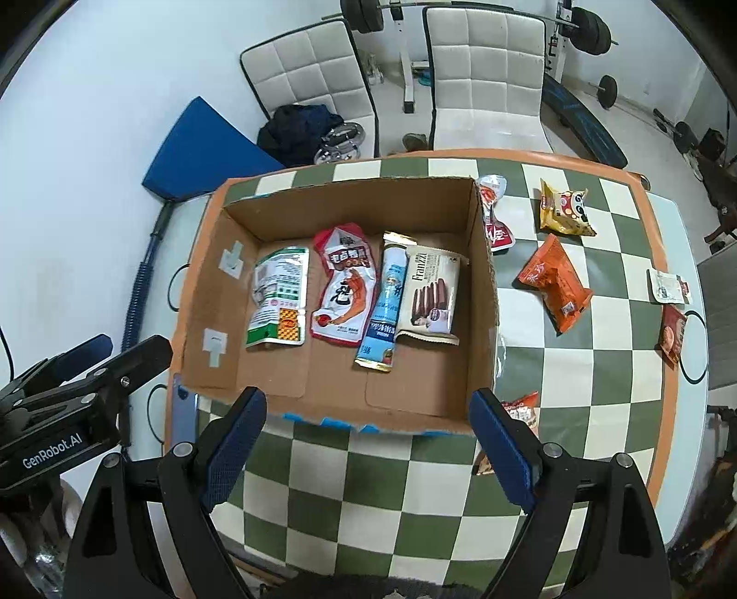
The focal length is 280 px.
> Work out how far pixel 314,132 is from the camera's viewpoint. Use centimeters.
It's roughly 80.4 cm from the lens.
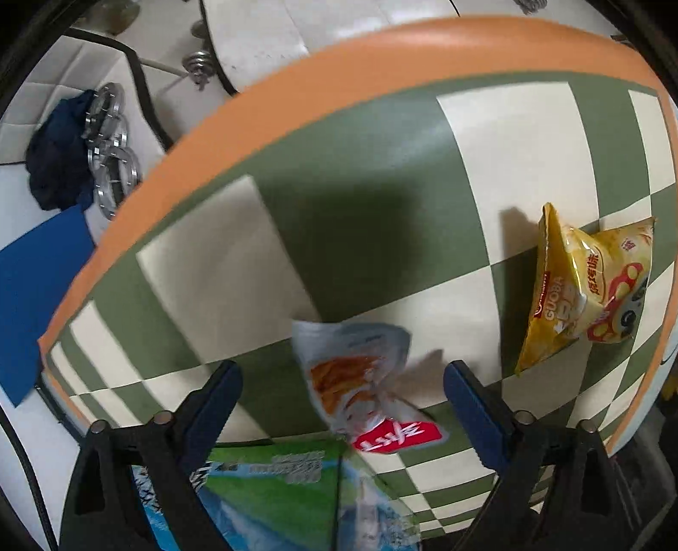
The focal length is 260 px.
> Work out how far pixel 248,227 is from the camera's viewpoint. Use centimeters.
It's roughly 10.1 cm from the lens.
